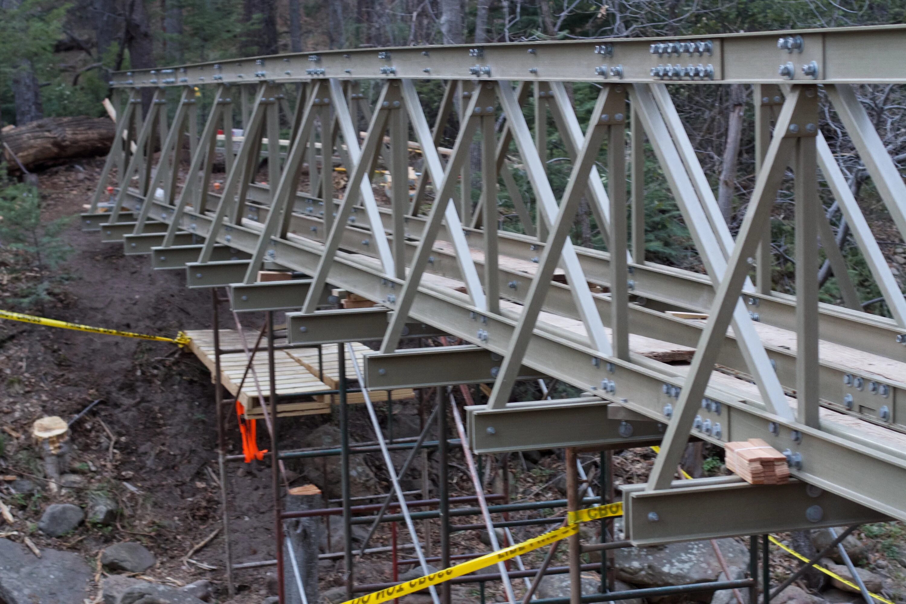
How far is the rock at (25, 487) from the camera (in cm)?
1278.1
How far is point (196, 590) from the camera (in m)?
12.086
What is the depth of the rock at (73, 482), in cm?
1324.2
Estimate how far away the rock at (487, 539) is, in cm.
1439.1
